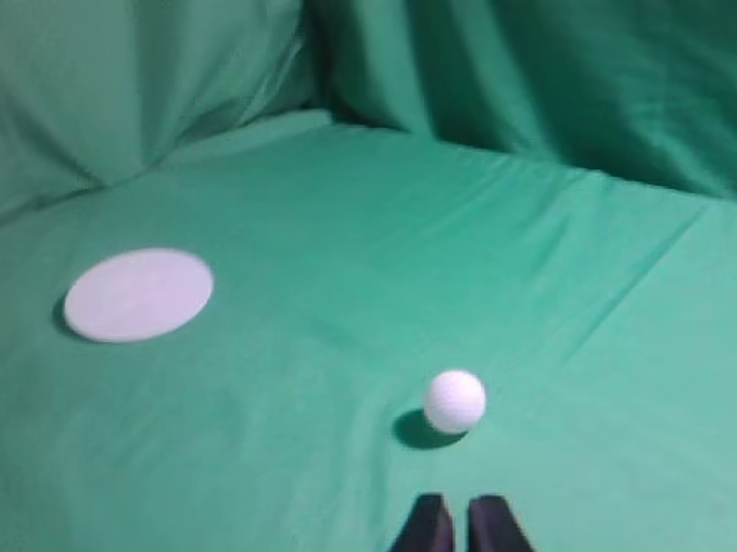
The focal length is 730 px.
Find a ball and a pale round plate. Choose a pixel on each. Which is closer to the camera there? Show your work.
Ball: at (454, 400), depth ≈ 44.2 cm
Pale round plate: at (145, 293), depth ≈ 63.0 cm
Comparison: 44.2 < 63.0
Closer to the camera: ball
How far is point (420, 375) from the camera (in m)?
0.517
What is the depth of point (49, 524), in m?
0.437
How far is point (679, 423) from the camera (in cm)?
45.5
